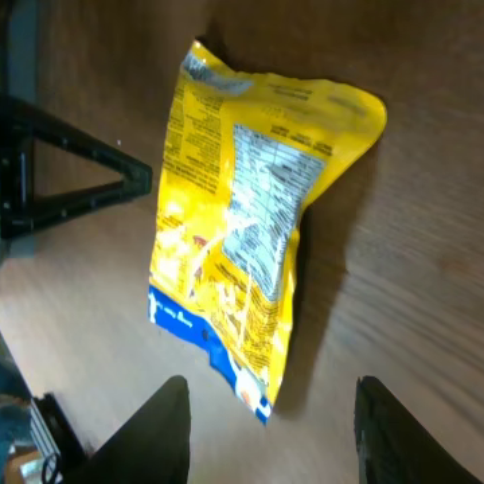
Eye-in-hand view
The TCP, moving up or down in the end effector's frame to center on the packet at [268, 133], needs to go 1.4 in up.
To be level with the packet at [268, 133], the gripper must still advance 4.5 in.
